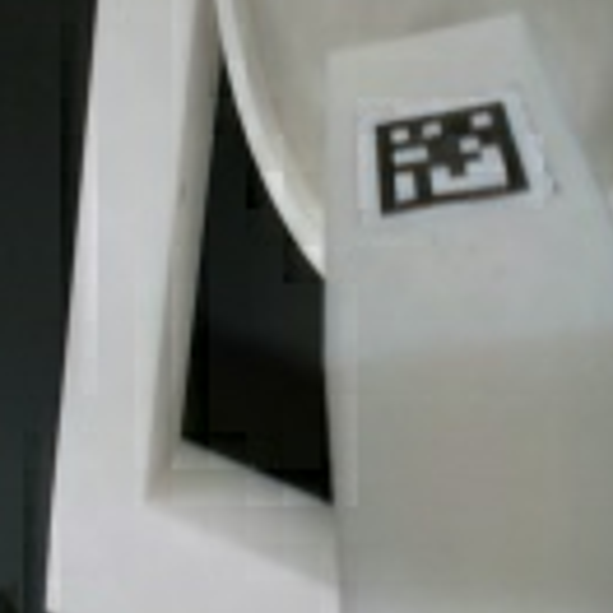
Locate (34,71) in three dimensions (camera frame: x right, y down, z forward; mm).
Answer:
(-67, -33, 180)

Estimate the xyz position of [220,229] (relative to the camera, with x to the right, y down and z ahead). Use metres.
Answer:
(-0.021, -0.011, 0.178)

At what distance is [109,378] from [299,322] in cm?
4.7

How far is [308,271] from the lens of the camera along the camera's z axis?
176 millimetres

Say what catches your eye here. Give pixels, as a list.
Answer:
- leg (471, 322)

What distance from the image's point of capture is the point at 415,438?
9.3cm

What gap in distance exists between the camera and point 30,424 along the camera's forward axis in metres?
0.189

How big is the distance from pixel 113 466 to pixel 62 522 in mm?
14

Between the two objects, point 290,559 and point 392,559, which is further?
point 290,559

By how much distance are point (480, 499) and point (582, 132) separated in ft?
0.273

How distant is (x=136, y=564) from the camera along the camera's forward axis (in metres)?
0.158

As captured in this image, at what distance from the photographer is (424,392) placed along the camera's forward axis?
3.63 inches

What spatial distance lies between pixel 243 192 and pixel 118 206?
0.114 feet

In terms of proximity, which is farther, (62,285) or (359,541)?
(62,285)

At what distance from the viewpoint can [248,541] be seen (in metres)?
0.157

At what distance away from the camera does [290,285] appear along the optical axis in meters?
0.178

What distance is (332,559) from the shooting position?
0.157 metres
